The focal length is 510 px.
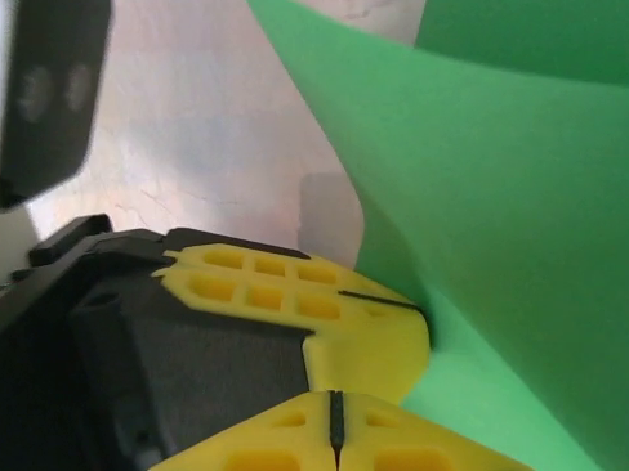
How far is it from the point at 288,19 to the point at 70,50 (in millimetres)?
63

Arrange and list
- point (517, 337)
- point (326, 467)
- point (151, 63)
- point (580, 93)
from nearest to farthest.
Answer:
point (326, 467) < point (580, 93) < point (517, 337) < point (151, 63)

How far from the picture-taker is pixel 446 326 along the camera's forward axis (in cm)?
12.3

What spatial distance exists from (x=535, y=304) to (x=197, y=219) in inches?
5.58

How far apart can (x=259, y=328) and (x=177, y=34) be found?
134mm

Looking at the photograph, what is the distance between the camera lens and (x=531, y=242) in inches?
3.98

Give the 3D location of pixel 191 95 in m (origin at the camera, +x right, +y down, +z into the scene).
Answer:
(-0.046, -0.052, 0.190)

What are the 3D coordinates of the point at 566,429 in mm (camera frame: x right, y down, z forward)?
(53, 41, 105)

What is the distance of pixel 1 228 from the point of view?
0.123 meters

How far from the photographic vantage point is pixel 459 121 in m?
0.107

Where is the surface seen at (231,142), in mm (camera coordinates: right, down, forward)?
(-29, -32, 176)

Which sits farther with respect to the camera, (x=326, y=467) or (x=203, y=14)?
(x=203, y=14)

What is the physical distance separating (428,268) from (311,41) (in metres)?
0.068

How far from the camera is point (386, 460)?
0.070 metres

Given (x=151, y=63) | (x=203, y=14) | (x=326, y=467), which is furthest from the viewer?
(x=151, y=63)

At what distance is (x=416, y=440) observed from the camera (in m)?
0.072

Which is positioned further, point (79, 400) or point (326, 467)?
point (79, 400)

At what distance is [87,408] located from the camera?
4.20 inches

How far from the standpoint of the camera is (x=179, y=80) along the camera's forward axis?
193mm

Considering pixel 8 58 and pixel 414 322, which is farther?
pixel 414 322

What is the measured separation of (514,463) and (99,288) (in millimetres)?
88

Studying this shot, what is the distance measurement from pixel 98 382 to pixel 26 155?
4.7 centimetres

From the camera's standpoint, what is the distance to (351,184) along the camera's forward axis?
137mm
